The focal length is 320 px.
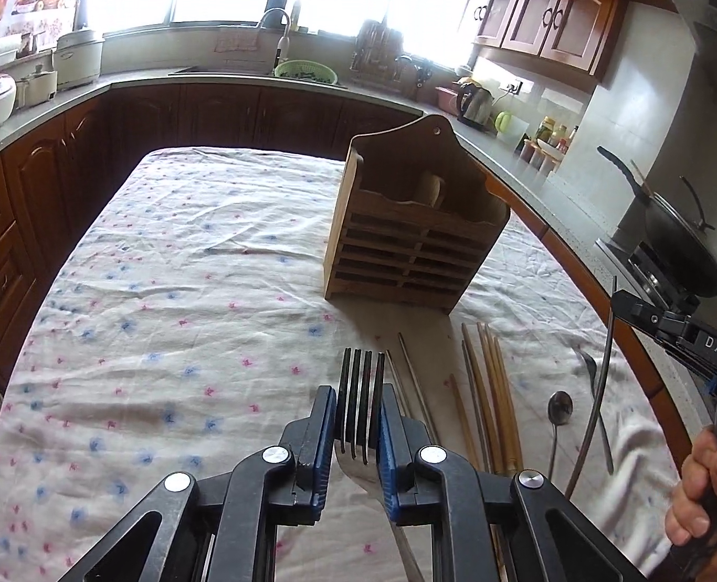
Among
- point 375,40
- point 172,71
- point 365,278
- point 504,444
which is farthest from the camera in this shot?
point 375,40

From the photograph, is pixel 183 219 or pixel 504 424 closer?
pixel 504 424

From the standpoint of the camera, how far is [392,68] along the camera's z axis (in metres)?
1.45

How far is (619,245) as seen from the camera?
717 millimetres

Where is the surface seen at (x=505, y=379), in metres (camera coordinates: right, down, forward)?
(0.149, 0.087, 0.295)

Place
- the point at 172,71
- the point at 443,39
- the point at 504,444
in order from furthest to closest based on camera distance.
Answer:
the point at 443,39 > the point at 172,71 > the point at 504,444

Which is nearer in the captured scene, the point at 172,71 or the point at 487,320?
the point at 487,320

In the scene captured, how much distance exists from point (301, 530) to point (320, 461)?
0.14 metres

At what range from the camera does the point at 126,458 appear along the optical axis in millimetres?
150

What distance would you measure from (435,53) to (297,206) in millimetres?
1986

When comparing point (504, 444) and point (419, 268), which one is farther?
point (419, 268)

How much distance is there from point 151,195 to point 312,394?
14.12 inches

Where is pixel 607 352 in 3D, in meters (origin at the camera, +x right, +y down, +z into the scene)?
(0.183, 0.042, 0.184)

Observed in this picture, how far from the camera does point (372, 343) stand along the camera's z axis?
28.6 cm

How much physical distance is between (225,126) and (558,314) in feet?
4.50

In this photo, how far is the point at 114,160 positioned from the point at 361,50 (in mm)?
1338

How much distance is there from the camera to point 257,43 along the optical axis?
1.33 m

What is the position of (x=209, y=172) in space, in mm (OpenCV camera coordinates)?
(-232, -191, 450)

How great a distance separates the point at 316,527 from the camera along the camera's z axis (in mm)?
160

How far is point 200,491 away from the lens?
6.0cm

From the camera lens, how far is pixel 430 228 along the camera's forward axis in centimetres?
27.0

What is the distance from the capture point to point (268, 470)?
6.6cm

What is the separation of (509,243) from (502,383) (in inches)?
13.51
